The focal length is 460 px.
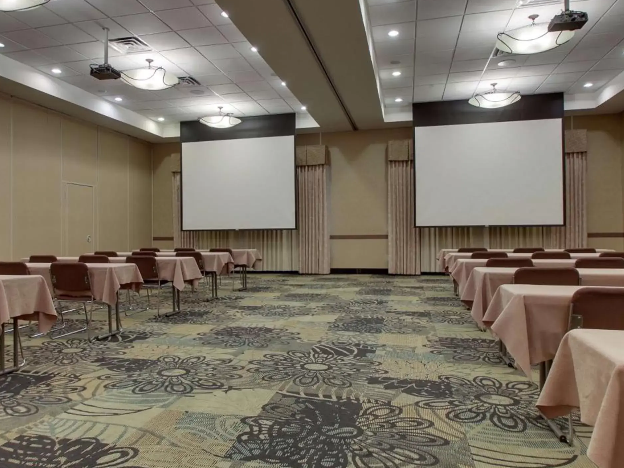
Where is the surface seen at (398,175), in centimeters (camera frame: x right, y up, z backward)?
(219, 150, -1184)

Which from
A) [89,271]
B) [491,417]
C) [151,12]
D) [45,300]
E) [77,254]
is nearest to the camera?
[491,417]

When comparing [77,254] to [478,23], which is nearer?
[478,23]

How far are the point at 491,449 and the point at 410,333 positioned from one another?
8.69 feet

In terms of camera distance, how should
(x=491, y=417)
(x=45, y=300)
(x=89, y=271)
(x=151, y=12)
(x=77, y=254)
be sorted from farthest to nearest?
(x=77, y=254) → (x=151, y=12) → (x=89, y=271) → (x=45, y=300) → (x=491, y=417)

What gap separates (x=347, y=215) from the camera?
40.3 ft

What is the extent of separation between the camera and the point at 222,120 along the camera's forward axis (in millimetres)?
9905

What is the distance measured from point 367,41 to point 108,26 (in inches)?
145

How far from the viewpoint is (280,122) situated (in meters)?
11.5

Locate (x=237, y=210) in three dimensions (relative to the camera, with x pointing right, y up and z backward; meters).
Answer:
(-1.95, 0.62, -11.91)

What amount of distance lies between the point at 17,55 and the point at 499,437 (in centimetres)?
859

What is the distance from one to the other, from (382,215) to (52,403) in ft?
32.4

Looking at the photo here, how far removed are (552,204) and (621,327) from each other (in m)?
8.70

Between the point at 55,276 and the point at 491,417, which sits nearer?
the point at 491,417

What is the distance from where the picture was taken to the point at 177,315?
619cm

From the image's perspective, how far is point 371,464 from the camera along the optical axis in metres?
2.25

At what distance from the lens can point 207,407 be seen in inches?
115

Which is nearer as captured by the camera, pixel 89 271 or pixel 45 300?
pixel 45 300

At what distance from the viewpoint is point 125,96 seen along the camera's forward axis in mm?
9739

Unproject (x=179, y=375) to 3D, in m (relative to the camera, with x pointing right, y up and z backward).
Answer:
(-1.04, -1.09, -3.60)

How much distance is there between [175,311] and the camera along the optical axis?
6302 millimetres

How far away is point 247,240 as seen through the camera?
496 inches

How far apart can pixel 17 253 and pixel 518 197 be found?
10338 mm
